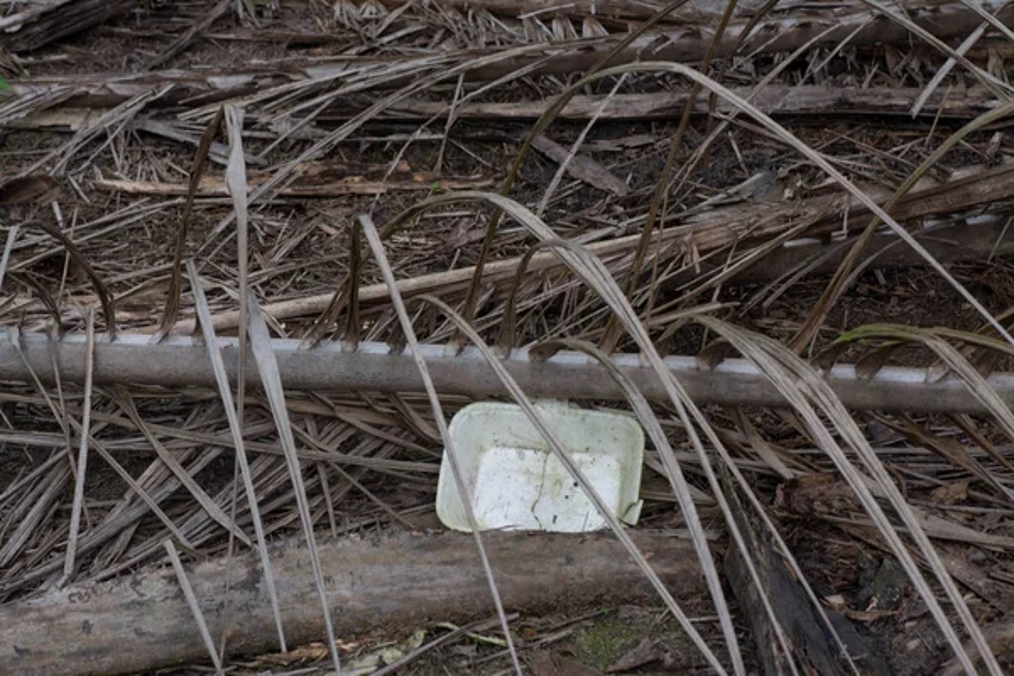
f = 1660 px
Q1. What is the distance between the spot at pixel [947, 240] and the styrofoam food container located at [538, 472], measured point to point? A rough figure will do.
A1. The distance is about 45 centimeters.

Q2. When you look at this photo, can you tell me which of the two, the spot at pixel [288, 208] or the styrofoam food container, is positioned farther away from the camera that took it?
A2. The spot at pixel [288, 208].

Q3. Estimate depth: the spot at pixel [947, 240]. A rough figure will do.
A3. Estimated at 158 centimeters.

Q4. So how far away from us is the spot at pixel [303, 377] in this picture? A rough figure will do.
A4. Its depth is about 144 centimeters.

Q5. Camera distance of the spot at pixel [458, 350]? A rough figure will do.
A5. Its depth is about 143 centimeters.

